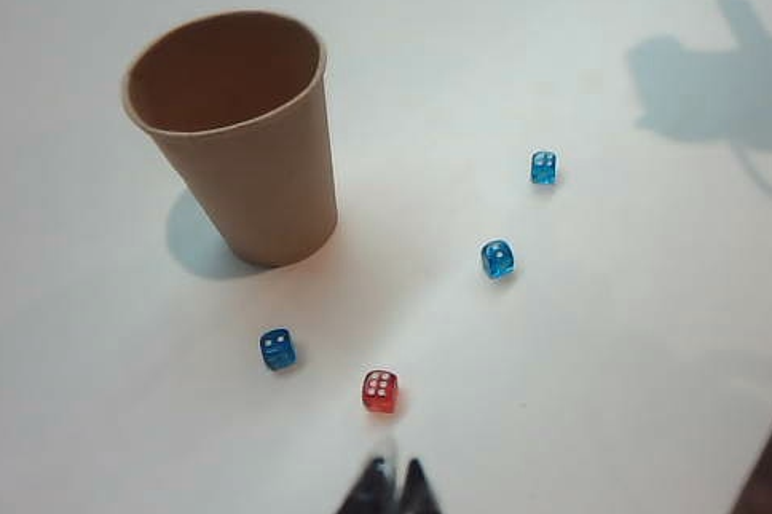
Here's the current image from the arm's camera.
Sweeping across the picture rightward, which of the cup at pixel [224, 91] or the red die at pixel [380, 383] gets touched first?
A. the red die B. the cup
=> B
Which side edge, right or left, would the cup at pixel [224, 91] leave the frame through if it took the longest horizontal path out?
A. left B. right
=> B
